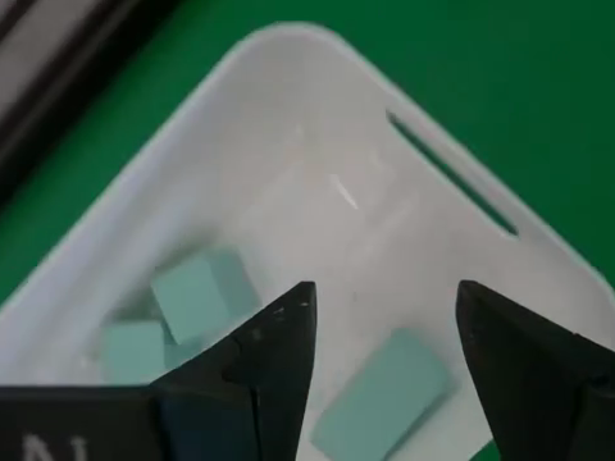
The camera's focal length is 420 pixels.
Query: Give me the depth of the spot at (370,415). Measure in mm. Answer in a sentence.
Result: The picture puts the spot at (370,415) at a depth of 176 mm.
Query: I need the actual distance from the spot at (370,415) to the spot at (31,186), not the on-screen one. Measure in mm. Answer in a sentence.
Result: The 3D distance between the spot at (370,415) and the spot at (31,186) comes to 218 mm.
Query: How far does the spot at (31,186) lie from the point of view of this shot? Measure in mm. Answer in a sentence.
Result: The z-distance from the camera to the spot at (31,186) is 244 mm.
